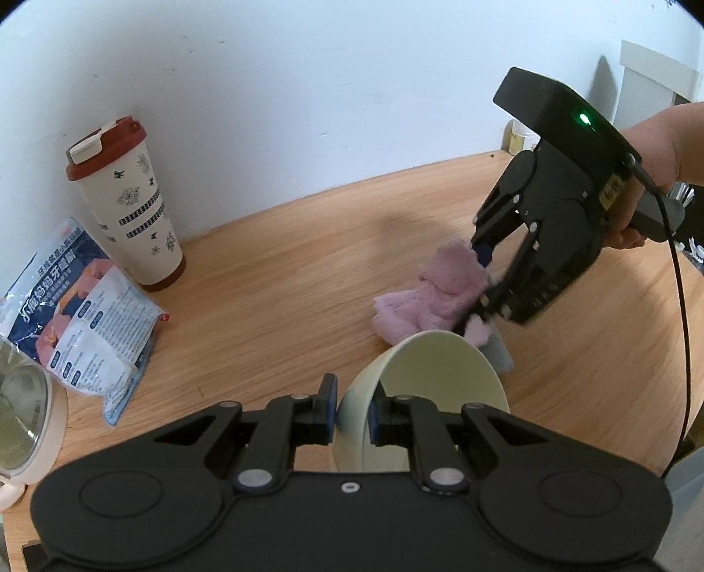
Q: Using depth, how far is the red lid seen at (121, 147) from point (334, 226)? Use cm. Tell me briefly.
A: About 24.6 cm apart.
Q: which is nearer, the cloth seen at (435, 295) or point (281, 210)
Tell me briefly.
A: The cloth seen at (435, 295) is closer to the camera.
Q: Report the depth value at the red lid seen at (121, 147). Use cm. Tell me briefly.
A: Around 21.0 cm.
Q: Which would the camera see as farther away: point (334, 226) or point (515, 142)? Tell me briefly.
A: Point (515, 142) sits farther back.
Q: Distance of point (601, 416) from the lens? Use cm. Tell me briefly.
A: 20.2 cm or so.
